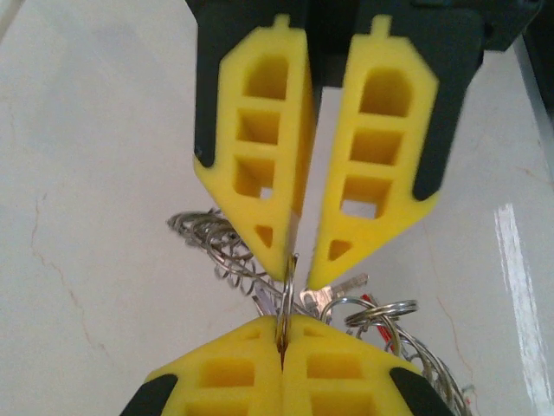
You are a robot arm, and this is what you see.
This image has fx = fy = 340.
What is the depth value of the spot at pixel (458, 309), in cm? 22.6 cm.
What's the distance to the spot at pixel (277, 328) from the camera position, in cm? Around 8.1 cm.
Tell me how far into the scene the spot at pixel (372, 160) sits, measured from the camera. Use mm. It's 90 mm away.
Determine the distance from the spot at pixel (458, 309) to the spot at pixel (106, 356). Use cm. I'd say 27.2 cm.
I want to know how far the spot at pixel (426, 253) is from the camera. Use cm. Roughly 24.7 cm from the viewpoint.
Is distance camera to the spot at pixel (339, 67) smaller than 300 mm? yes
